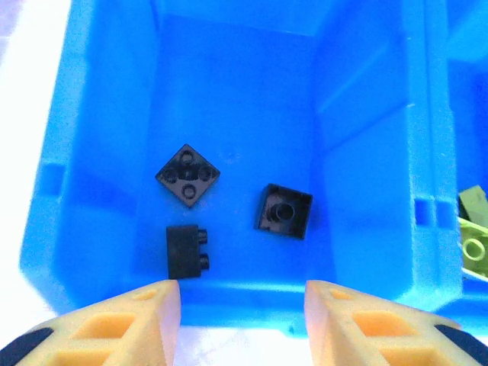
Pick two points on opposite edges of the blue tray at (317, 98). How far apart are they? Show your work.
Real size ~ 16.5 cm
Edges: (45, 138), (455, 175)
Size in the image = sqrt((455 - 45)**2 + (175 - 138)**2) = 412 px
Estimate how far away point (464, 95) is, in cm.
26.6
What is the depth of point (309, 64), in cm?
24.9
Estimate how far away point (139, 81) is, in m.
0.192
